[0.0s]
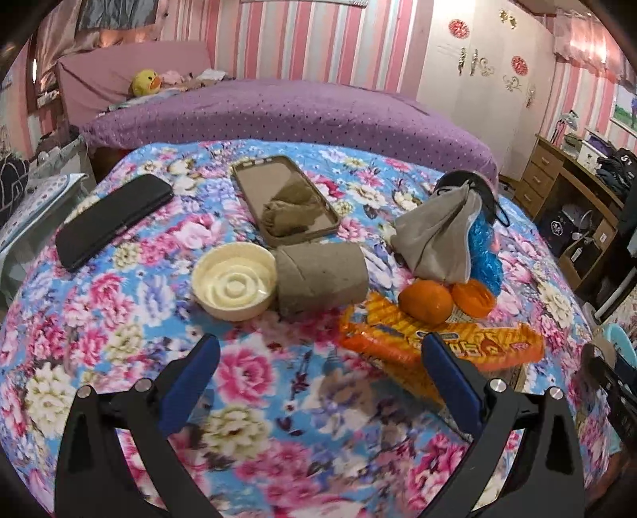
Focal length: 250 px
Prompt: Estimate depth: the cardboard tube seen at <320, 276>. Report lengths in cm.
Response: 14.3 cm

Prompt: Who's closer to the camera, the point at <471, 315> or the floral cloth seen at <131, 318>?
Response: the floral cloth seen at <131, 318>

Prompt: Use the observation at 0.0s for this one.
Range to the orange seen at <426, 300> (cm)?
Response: 15.1 cm

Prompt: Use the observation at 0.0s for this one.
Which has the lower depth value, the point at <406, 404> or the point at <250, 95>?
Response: the point at <406, 404>

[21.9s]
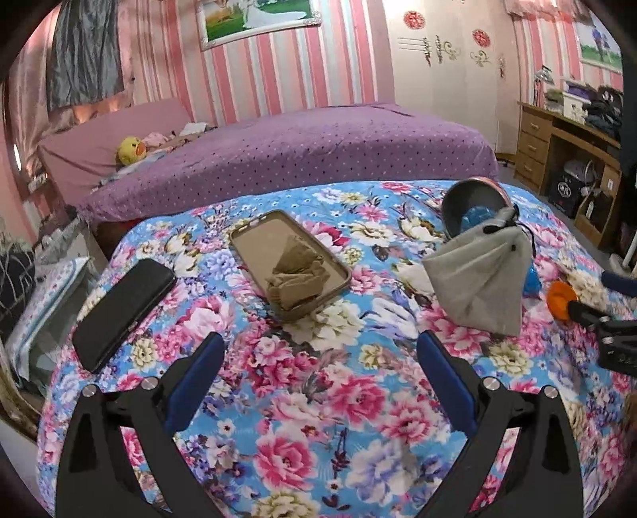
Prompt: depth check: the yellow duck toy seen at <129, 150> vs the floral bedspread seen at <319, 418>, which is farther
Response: the yellow duck toy

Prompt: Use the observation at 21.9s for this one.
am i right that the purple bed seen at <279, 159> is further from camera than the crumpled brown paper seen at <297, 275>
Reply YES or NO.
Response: YES

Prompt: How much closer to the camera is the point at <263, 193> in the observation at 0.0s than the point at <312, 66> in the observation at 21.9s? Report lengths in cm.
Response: 177.2 cm

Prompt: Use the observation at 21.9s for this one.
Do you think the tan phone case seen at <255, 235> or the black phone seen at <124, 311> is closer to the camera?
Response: the black phone

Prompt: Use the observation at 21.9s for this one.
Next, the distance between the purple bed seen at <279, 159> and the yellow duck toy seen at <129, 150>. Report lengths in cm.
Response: 131.1 cm

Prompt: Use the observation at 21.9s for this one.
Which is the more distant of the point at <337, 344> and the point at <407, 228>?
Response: the point at <407, 228>

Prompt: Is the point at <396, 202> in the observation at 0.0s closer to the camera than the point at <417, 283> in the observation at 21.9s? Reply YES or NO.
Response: NO

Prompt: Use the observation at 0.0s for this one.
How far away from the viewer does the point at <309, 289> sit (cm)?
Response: 14.0 cm

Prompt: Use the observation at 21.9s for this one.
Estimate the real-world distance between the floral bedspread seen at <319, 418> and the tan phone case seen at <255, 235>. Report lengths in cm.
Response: 20.8 cm

